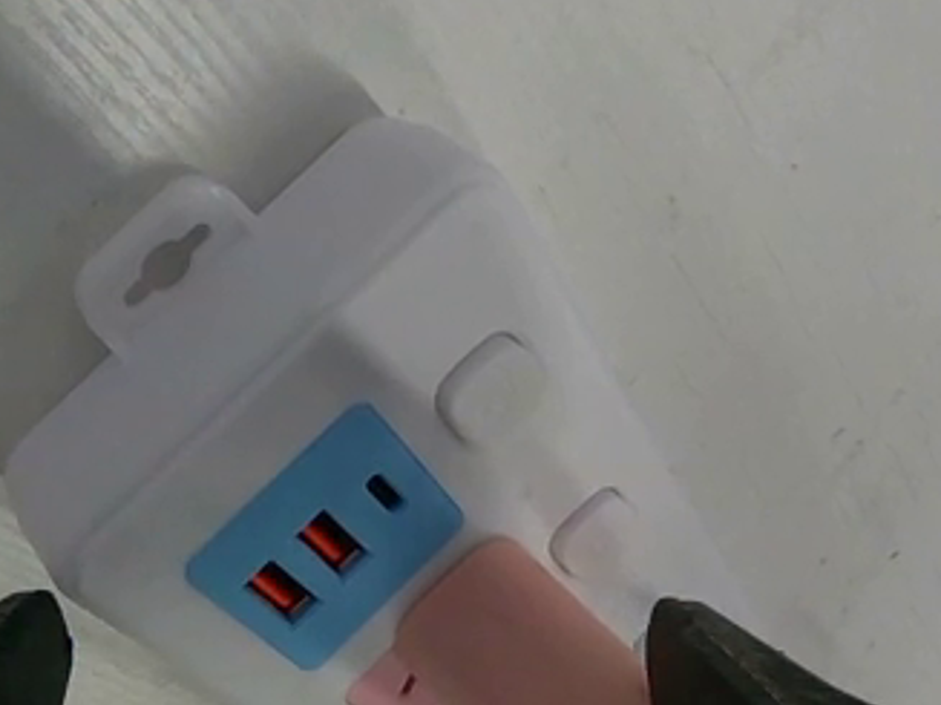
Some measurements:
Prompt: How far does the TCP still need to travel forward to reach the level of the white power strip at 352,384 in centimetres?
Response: 2.6 cm.

